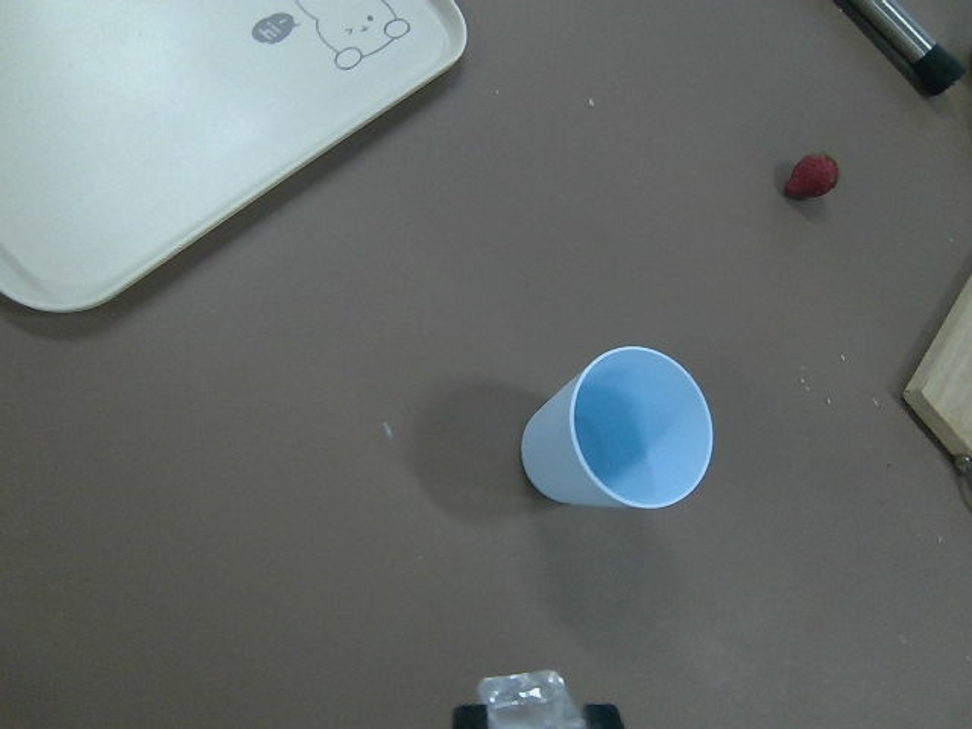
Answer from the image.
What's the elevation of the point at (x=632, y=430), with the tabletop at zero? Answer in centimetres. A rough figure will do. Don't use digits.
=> Three centimetres
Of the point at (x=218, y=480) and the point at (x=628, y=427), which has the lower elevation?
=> The point at (x=218, y=480)
